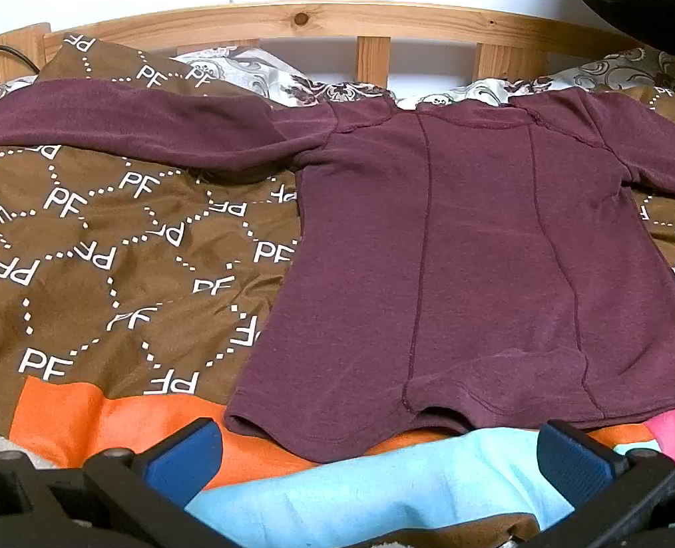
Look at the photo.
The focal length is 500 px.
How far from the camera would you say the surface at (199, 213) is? around 423 mm
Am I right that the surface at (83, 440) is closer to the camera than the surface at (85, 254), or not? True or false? true
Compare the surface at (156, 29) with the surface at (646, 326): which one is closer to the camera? the surface at (646, 326)
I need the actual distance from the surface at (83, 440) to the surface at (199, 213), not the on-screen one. around 234 mm
